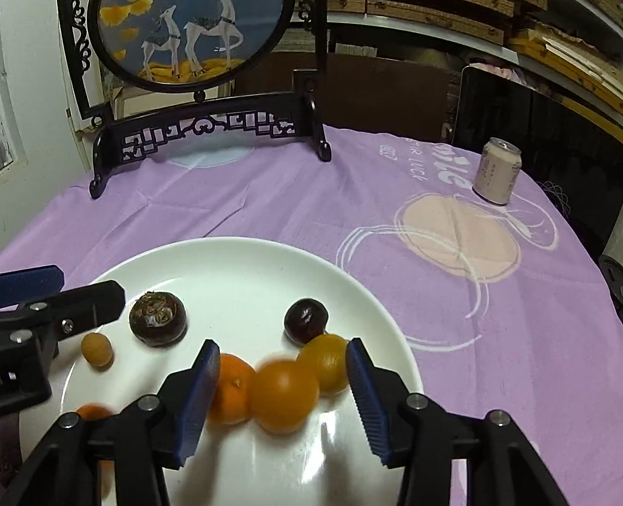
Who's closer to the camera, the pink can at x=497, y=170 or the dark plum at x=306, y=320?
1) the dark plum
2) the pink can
1
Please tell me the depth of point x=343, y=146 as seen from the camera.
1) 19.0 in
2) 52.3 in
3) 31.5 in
1
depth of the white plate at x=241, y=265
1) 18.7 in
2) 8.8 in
2
